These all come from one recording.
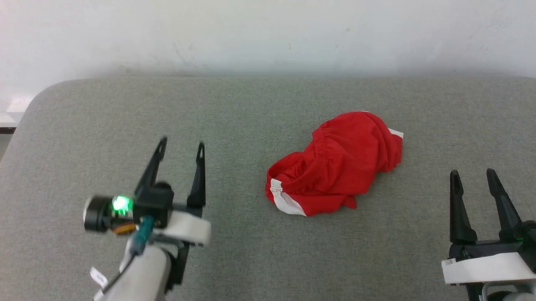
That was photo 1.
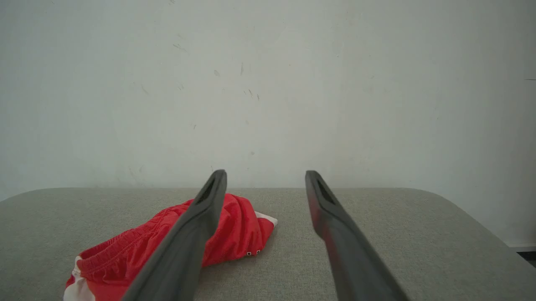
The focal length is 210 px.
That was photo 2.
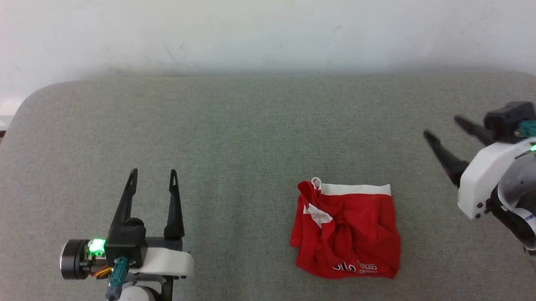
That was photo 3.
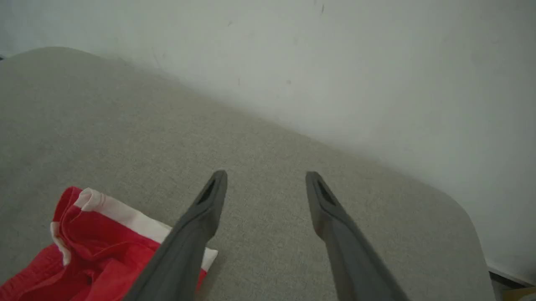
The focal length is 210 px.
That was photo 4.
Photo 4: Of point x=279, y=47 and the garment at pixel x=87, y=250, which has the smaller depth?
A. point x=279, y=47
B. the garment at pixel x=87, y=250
B.
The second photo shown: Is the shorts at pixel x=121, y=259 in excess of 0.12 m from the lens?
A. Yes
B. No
A.
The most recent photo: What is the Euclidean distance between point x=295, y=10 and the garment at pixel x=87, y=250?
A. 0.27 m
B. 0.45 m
B.
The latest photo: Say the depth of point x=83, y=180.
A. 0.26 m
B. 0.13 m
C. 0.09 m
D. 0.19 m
A.
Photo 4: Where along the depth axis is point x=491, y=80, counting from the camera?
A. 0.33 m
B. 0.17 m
A.
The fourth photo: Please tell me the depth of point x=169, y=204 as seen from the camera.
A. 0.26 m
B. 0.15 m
A.
